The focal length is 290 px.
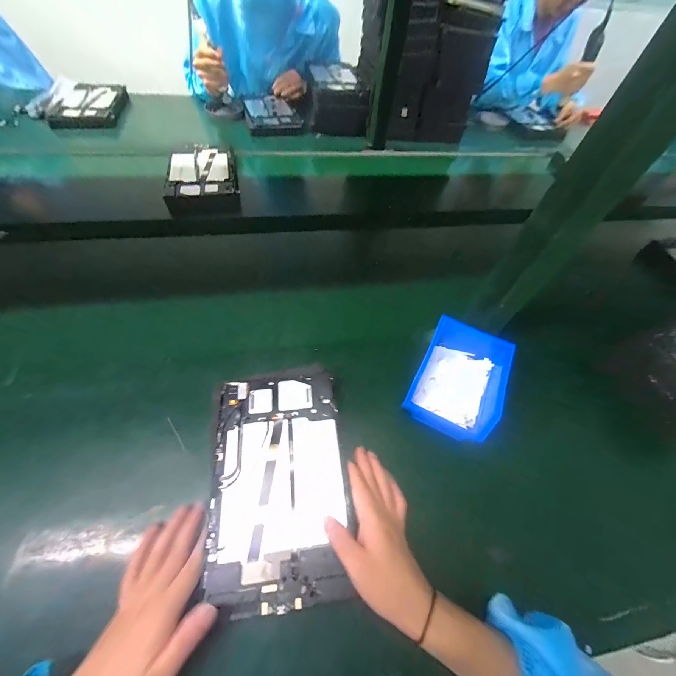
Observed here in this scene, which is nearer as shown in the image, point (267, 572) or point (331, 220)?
point (267, 572)

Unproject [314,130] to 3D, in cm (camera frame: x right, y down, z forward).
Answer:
(-7.1, -62.3, 87.3)

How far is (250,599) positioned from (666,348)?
23.64 inches

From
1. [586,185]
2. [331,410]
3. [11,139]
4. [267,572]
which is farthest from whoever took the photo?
[11,139]

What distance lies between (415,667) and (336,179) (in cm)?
138.1

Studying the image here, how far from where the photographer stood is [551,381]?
51.0cm

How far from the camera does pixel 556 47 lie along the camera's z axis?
1.071 meters

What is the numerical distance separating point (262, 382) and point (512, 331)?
20.11 inches

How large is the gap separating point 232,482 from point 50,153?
1271 mm

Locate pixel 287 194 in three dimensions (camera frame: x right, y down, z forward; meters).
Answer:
(-0.203, -0.579, 1.178)

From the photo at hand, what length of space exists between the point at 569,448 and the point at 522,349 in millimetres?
191

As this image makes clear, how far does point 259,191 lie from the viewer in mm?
1094

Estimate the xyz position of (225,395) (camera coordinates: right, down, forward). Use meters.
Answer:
(-0.148, 0.075, 0.382)

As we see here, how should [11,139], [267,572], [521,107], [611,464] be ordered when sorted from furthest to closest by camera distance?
1. [521,107]
2. [11,139]
3. [611,464]
4. [267,572]

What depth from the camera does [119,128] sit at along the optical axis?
2.745ft

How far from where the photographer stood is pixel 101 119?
31.71 inches

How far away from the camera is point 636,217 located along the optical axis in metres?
1.022

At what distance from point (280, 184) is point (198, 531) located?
3.753 ft

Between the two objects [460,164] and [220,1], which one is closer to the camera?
[220,1]

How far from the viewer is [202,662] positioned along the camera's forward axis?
0.830 feet

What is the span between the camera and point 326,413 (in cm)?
37.6

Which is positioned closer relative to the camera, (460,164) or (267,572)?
(267,572)

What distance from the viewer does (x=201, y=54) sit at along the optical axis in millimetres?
757
